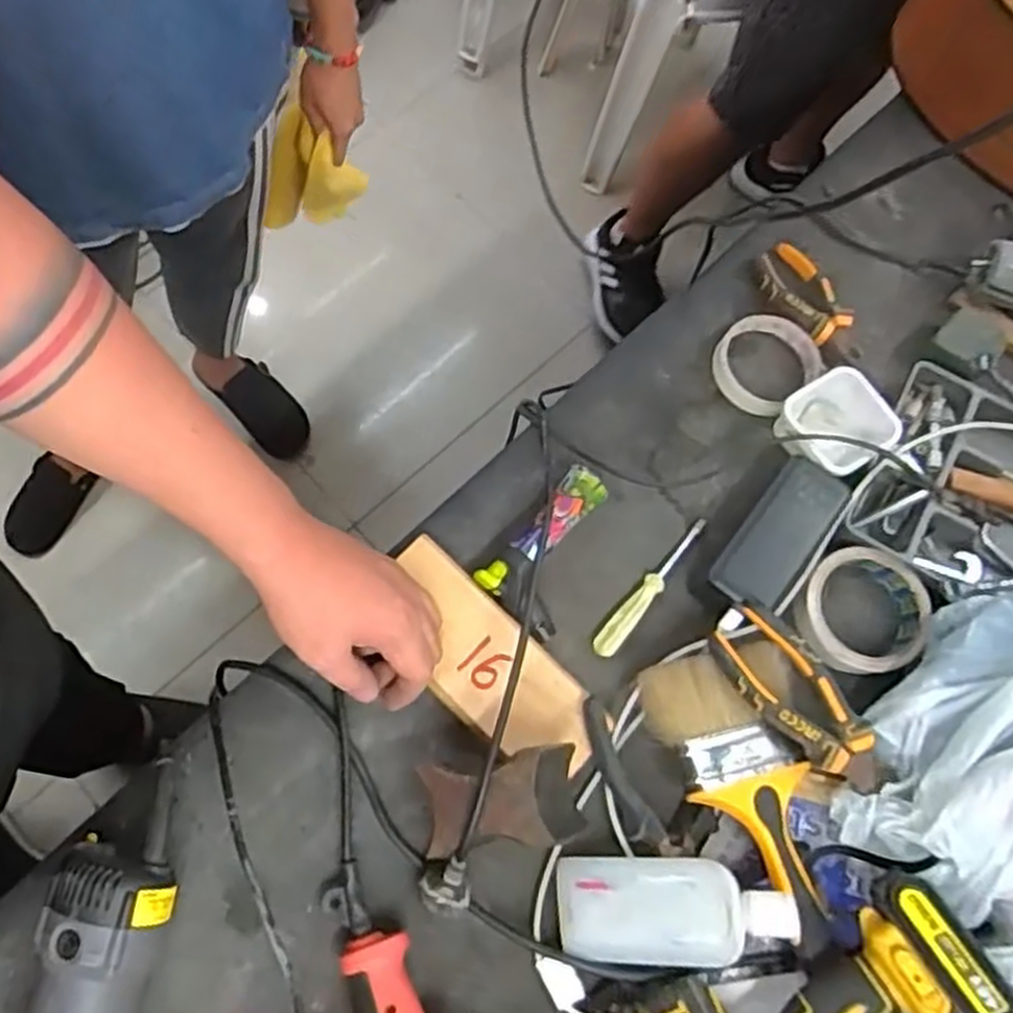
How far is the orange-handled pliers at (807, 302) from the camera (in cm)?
71.5
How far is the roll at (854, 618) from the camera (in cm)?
62.9
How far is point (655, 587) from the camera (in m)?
0.631
